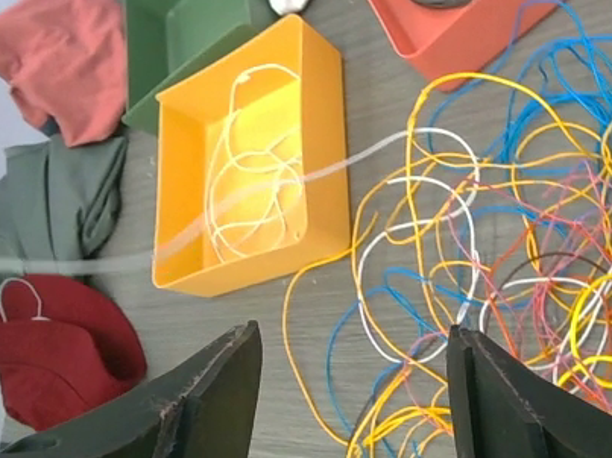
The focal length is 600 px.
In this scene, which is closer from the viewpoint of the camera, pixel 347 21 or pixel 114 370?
pixel 347 21

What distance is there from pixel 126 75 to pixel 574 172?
49.2 centimetres

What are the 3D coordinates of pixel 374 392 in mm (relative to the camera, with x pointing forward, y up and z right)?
(428, -120, 50)

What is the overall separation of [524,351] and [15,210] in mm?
612

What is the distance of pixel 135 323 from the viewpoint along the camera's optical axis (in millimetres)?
644

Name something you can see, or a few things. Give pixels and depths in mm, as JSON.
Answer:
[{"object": "dark red cloth", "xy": [52, 349], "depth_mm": 661}]

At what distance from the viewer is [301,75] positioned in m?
0.486

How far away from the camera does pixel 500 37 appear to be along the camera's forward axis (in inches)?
16.52

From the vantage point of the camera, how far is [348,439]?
431 millimetres

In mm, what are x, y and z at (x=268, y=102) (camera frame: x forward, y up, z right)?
(595, 123, -36)

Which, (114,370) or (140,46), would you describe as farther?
(140,46)

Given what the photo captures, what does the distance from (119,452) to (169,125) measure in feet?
1.852

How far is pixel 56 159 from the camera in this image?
739 mm

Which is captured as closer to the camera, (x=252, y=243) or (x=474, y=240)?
(x=474, y=240)

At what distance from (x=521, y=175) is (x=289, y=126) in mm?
240

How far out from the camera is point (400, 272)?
0.442 metres

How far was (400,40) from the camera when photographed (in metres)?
0.456

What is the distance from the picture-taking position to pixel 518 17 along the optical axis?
409 mm
